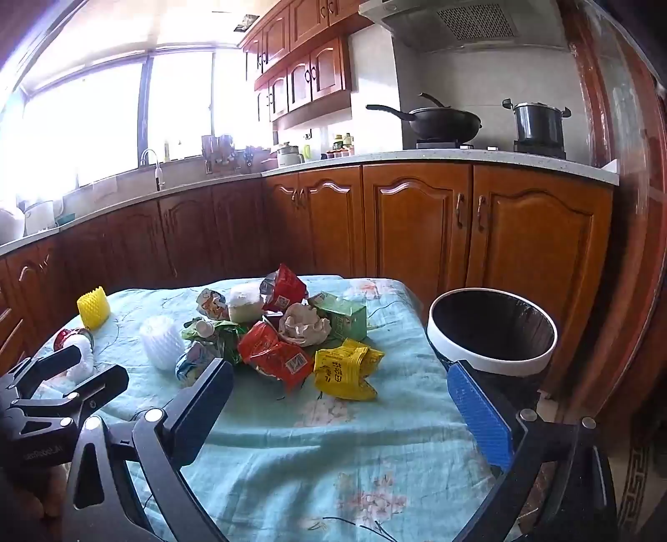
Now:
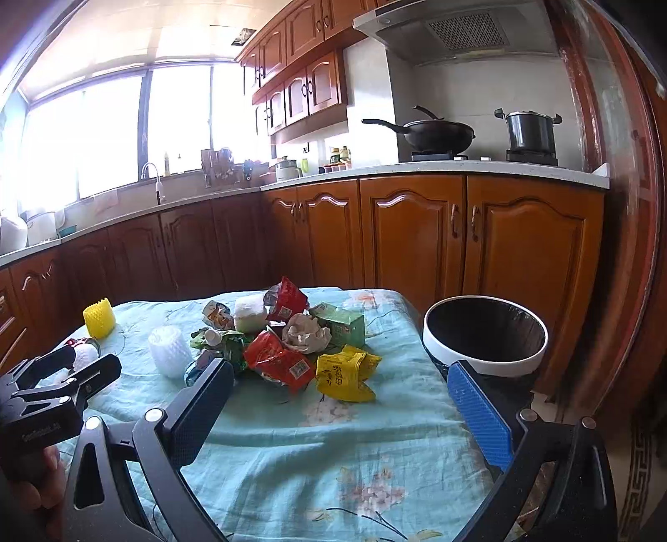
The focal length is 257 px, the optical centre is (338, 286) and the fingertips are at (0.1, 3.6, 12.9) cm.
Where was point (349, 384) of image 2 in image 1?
[349, 381]
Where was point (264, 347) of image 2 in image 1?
[259, 340]
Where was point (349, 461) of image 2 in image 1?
[348, 466]
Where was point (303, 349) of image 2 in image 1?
[301, 341]
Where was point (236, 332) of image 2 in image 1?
[230, 323]
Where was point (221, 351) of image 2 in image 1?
[214, 343]
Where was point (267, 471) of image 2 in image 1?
[260, 475]
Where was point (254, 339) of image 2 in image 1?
[249, 330]
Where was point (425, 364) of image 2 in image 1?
[430, 360]
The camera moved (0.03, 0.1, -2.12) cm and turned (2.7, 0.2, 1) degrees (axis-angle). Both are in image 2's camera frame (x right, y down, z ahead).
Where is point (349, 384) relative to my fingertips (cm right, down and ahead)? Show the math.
In image 1: (349, 381)
Lens distortion: small
Corrected for the turn = (349, 381) rotated by (-2.7, -0.2, -1) degrees = (350, 395)
Shift in y = 395 - 384 = 11 px
Pixels from centre = 395 - 286 = 109 px
Depth = (focal length * move down - pixels from centre * move ahead) / shift = (257 * 0.1 - 109 * (-2.12)) / 11 = (25.7 - (-231.08)) / 11 = 256.78 / 11 = 23.3 cm
Right of the camera ≈ 1.0 cm
Down from the camera ≈ 9.4 cm
From the fingertips = (right, down, depth) - fingertips = (1.0, 9.4, 23.3) - (0.1, 3.6, 12.9) = (0.9, 5.8, 10.4) cm
Between the fingers? no
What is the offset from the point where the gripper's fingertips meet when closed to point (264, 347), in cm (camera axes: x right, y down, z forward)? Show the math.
In image 1: (259, 340)
Lens distortion: small
Corrected for the turn = (259, 340) rotated by (-2.7, -0.2, -1) degrees = (258, 354)
Shift in y = 354 - 347 = 7 px, too small to triangulate
Depth ≈ 28.9 cm
Right of the camera ≈ -8.8 cm
Down from the camera ≈ 7.3 cm
From the fingertips = (right, down, depth) - fingertips = (-8.8, 7.3, 28.9) - (0.1, 3.6, 12.9) = (-8.9, 3.7, 16.0) cm
Between the fingers? no
